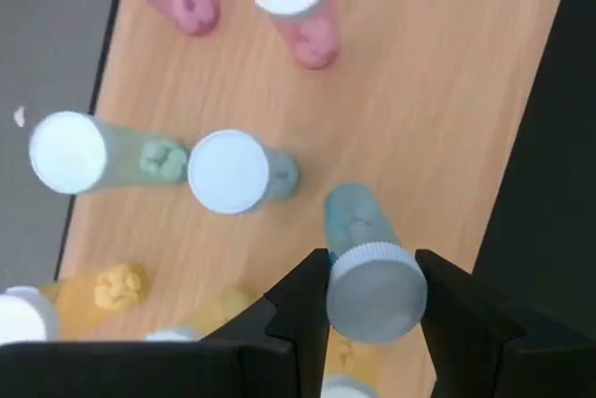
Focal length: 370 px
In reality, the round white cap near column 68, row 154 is 0.9 in wide.
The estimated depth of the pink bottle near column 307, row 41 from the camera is 5.7 in.
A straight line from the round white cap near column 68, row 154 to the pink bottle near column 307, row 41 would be 3.7 in long.
